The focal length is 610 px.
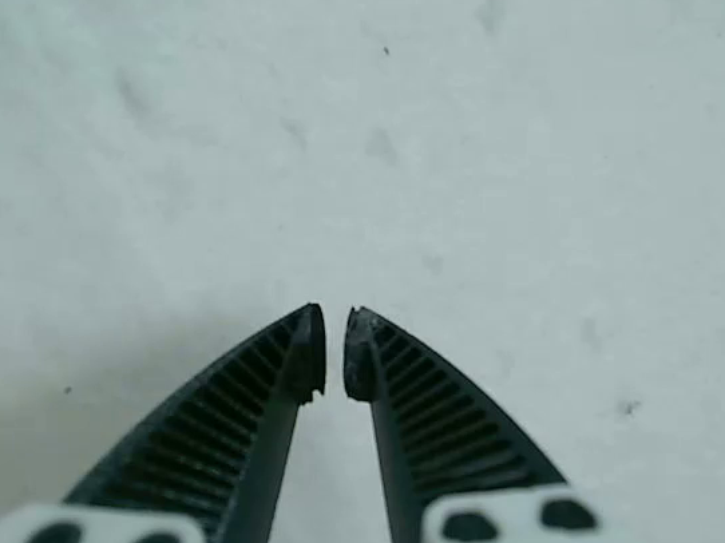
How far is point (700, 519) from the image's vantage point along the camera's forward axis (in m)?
0.160

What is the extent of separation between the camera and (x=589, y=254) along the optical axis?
16.4cm

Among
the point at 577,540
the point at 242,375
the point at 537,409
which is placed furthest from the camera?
the point at 537,409

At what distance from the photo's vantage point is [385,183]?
0.155 meters

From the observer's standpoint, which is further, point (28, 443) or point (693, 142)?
point (693, 142)

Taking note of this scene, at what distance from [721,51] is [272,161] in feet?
0.457

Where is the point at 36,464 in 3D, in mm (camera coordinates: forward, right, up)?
(130, -69, -41)

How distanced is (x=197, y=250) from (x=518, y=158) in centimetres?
8.8

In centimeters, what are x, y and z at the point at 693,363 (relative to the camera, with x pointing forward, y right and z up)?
(16.6, 8.8, -2.4)

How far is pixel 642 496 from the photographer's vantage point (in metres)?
0.158

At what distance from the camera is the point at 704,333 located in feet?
0.551

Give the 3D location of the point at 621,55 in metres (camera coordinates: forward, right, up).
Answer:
(0.175, 0.074, 0.062)

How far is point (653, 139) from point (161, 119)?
134mm

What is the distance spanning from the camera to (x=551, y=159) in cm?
16.6

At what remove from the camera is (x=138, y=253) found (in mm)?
140

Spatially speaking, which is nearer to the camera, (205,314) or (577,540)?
(577,540)

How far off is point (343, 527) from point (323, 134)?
9.4cm

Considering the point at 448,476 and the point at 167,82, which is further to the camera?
the point at 167,82

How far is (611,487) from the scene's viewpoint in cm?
15.7

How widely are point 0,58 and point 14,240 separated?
0.143 feet

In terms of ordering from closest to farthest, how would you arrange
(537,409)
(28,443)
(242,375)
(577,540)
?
(577,540)
(242,375)
(28,443)
(537,409)

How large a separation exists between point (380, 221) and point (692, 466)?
10.3 cm

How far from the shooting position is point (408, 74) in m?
0.161
